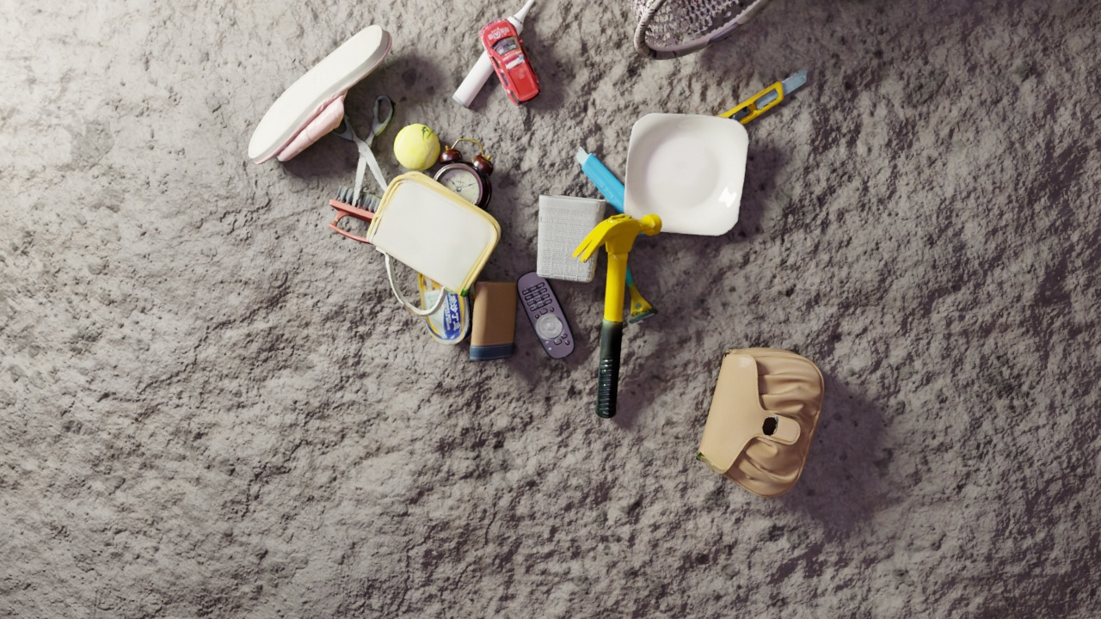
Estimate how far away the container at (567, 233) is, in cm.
111.0
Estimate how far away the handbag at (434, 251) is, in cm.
110.0
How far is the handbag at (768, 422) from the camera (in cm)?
110.2
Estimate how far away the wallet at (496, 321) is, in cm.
113.7
